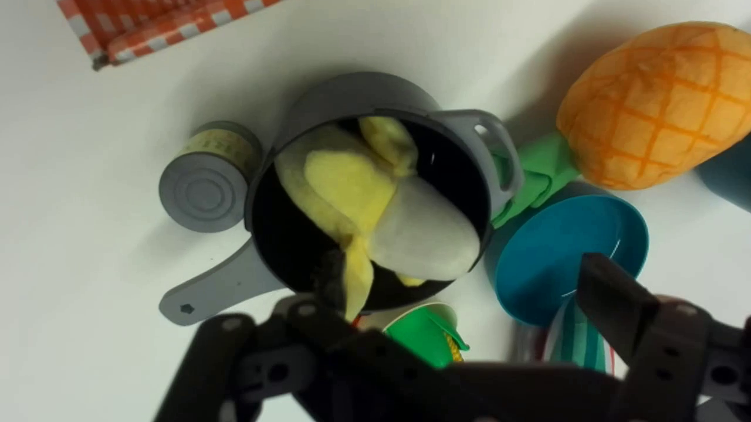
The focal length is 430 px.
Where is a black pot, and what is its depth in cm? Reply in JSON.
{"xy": [274, 262], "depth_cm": 21.6}
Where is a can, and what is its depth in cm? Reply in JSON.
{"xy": [209, 172], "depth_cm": 20.5}
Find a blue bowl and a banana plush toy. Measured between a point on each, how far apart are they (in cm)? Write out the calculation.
Blue bowl: pixel (585, 221), depth ≈ 32.0 cm
Banana plush toy: pixel (353, 183), depth ≈ 20.2 cm
Difference across the image ≈ 16.7 cm
Depth difference = 32.0 - 20.2 = 11.8 cm
Straight-line distance = √(difference across the image² + depth difference²) = √(16.7² + 11.8²) = 20.4 cm
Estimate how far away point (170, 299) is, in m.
0.232
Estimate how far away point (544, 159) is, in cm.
25.6
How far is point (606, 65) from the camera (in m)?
0.232
